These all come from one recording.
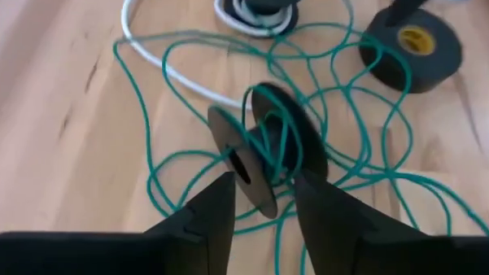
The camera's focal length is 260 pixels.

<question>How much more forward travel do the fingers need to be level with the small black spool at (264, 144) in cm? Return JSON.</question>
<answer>{"value_cm": 2.7}</answer>
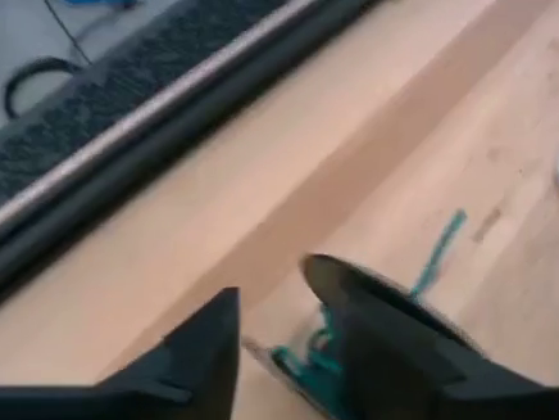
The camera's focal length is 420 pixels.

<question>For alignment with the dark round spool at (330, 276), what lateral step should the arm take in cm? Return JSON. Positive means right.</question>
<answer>{"right_cm": 1.1}</answer>
